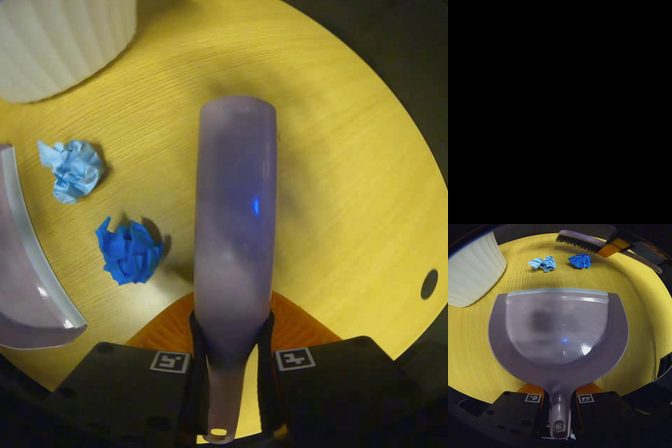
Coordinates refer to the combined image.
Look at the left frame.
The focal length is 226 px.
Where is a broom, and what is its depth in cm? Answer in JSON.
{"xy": [234, 214], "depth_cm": 8.8}
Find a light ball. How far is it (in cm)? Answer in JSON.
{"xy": [73, 169], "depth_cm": 12.8}
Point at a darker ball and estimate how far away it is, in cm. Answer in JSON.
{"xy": [128, 251], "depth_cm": 12.9}
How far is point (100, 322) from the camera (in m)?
0.138
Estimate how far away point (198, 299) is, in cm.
9.5
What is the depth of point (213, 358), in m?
0.093
